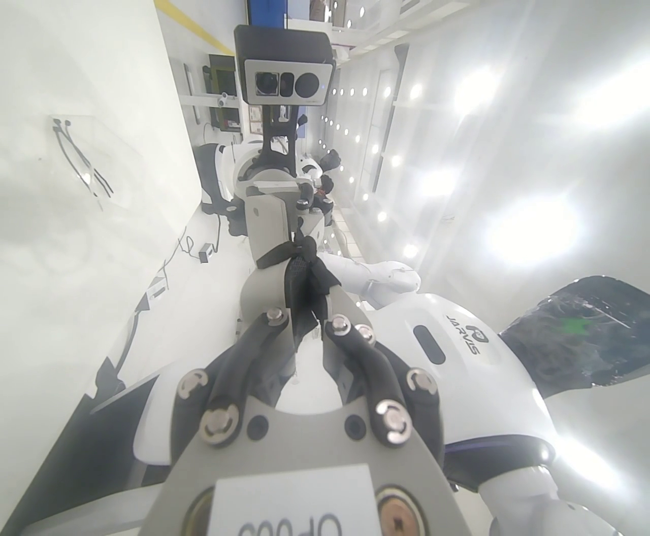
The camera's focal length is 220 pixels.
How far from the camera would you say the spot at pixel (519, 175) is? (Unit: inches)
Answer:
124.0
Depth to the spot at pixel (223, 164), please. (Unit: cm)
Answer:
225.3
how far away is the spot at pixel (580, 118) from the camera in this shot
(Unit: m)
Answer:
2.598
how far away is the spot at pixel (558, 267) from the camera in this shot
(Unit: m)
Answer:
2.822
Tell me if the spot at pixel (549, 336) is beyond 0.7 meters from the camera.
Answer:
nope
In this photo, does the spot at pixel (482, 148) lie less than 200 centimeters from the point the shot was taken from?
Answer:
nope
